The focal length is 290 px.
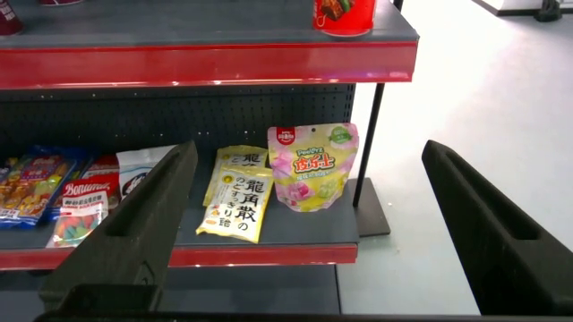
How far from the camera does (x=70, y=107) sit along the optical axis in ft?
2.386

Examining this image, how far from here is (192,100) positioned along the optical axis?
71.6 centimetres

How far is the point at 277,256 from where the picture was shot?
60.8 cm

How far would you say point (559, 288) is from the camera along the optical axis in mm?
63

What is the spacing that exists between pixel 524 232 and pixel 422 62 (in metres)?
2.256

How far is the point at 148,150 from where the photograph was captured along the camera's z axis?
71.0 centimetres

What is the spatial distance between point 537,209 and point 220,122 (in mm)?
1422

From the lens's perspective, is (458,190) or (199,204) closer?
(458,190)

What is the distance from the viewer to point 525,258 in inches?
2.76

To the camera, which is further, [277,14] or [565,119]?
[565,119]

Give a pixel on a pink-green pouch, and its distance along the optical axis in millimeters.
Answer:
(312, 165), 583 millimeters

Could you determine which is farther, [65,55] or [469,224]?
[65,55]

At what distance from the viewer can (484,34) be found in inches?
89.54

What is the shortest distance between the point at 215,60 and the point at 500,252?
0.291 metres

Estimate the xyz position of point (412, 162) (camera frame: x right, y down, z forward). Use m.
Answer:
(0.629, 0.003, 1.442)

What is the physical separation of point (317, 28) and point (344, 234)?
0.438 meters

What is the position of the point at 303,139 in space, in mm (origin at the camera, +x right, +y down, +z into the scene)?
(36, -43, 555)

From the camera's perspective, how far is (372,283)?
105.7 cm
